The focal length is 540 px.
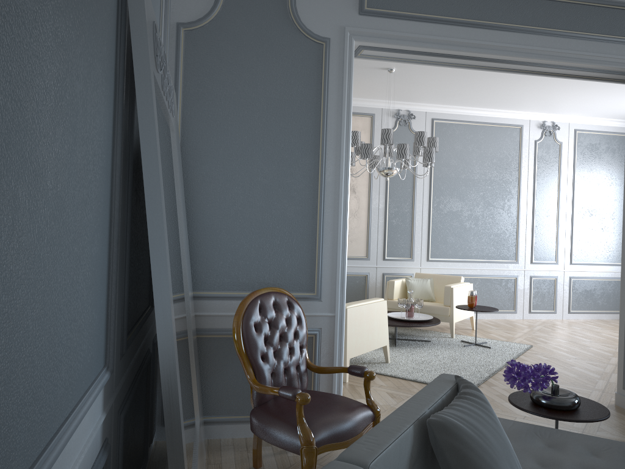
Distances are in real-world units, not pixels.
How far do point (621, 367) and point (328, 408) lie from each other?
2364 mm

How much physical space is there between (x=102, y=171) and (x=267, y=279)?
176cm

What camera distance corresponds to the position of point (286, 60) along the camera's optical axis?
2934 millimetres

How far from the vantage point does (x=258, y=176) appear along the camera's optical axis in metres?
2.91

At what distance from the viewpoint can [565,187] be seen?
7325 mm

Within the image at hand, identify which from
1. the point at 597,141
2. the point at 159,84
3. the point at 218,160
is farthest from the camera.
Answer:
the point at 597,141

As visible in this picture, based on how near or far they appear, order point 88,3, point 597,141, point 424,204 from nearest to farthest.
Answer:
1. point 88,3
2. point 424,204
3. point 597,141

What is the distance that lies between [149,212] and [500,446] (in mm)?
1108

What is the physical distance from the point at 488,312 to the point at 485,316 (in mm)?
57

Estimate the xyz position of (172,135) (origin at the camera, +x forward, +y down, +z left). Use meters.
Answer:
(2.46, -0.41, 0.64)

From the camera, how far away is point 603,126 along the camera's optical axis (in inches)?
292

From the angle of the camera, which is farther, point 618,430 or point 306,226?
point 618,430

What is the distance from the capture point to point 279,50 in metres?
2.93

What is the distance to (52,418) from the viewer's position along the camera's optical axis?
893 mm

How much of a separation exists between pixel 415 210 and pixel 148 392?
507 centimetres

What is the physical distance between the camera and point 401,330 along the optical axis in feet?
20.0

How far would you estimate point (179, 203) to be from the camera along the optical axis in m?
2.53

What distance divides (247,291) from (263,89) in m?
1.09

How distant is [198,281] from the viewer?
2852 mm

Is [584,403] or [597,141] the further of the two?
[597,141]

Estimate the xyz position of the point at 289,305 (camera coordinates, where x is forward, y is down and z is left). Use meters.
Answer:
(2.78, 0.41, 0.12)

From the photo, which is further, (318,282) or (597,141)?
(597,141)

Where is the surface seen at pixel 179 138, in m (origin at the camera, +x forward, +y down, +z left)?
(2.70, -0.43, 0.67)
